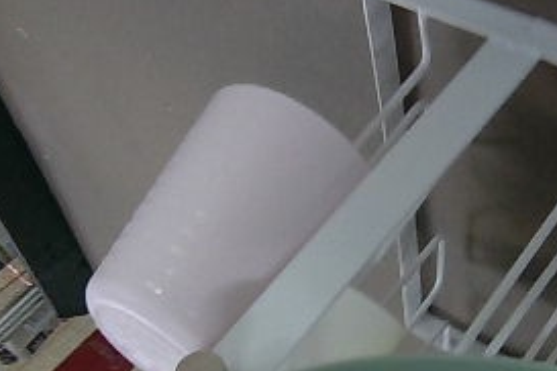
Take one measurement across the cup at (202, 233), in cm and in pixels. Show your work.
Real size ≈ 10.7 cm
Edges: (110, 340), (309, 111)
Size in the image = √((309 - 110)² + (340 - 111)²) = 303 px
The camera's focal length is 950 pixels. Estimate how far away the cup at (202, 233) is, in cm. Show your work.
Depth = focal length · real size / size in the image = 950 · 10.7 / 303 = 33.5 cm
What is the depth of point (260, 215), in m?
0.304
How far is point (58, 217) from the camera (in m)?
0.836
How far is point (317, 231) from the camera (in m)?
0.305
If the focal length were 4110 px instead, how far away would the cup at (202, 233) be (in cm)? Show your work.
Depth = focal length · real size / size in the image = 4110 · 10.7 / 303 = 145.1 cm
